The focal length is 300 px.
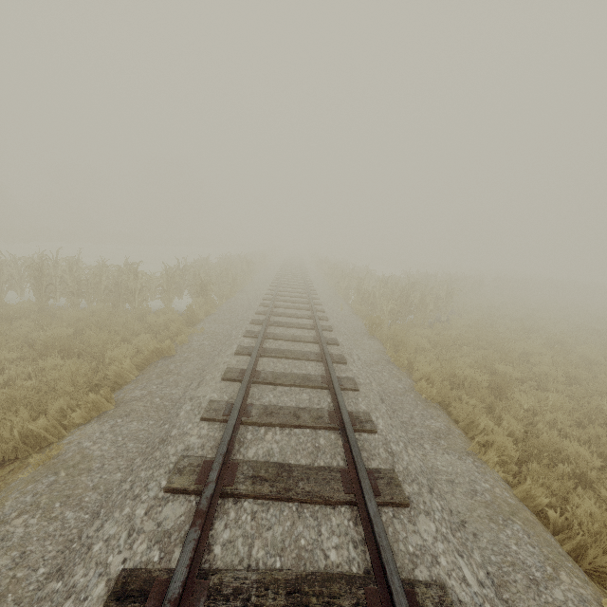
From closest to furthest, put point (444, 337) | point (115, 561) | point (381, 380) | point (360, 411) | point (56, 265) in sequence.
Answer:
point (115, 561) < point (360, 411) < point (381, 380) < point (444, 337) < point (56, 265)

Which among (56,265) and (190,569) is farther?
(56,265)

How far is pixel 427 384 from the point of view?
6852mm

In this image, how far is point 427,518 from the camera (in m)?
3.05

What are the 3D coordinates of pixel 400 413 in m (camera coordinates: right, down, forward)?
(1.68, 1.90, 5.23)

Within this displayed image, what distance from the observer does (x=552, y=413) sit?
6.12m

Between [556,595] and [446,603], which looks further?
[556,595]

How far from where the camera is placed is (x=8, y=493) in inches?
126

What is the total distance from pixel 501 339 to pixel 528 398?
5845 mm

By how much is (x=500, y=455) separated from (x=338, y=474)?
293 centimetres

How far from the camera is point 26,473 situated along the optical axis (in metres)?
3.45

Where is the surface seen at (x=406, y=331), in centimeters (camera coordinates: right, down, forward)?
(360, 98, 1062)

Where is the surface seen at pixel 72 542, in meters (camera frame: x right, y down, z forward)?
(-1.99, 2.06, 2.62)

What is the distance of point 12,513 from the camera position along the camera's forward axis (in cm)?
283

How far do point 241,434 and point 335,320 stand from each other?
7065 mm

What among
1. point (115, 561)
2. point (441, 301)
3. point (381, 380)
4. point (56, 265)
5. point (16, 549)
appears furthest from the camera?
point (441, 301)

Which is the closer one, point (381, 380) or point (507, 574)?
point (507, 574)

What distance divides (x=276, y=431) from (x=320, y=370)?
7.46ft
